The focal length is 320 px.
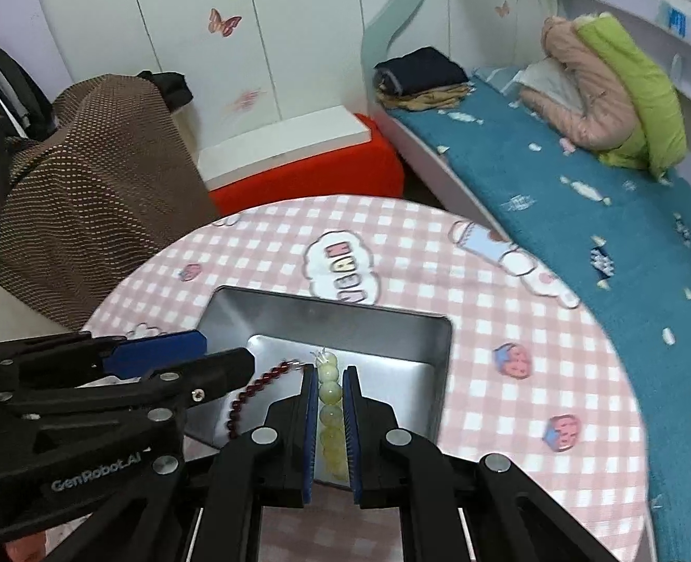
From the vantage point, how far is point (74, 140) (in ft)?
1.301

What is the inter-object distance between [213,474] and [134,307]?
0.291m

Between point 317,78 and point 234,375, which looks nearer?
point 234,375

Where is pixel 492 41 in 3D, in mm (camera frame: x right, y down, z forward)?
(703, -1124, 1079)

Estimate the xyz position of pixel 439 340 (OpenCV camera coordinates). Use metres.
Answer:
(0.052, 0.033, 0.172)

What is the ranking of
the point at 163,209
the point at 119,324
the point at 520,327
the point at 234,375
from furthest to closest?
the point at 163,209 > the point at 119,324 > the point at 520,327 > the point at 234,375

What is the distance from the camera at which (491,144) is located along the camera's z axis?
0.857m

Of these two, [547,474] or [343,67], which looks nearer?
[547,474]

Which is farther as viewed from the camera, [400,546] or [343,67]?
[343,67]

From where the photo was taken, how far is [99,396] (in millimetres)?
66

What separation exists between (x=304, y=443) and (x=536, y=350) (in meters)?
0.201

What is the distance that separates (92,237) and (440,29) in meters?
1.439

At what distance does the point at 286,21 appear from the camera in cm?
88.0

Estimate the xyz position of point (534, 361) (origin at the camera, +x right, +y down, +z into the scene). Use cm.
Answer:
(13.9, 5.7, 20.1)

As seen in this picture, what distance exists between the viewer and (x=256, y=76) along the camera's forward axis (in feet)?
3.350

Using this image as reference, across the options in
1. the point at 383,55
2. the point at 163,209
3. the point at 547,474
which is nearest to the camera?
the point at 547,474

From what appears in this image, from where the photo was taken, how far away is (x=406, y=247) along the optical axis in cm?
27.9

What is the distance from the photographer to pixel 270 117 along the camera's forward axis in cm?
117.2

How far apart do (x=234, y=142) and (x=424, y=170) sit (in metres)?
0.731

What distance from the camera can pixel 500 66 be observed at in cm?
118.5

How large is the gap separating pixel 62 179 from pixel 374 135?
3.264 feet

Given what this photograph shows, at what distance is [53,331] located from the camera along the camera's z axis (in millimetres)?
652

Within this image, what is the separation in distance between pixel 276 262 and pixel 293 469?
0.765 feet
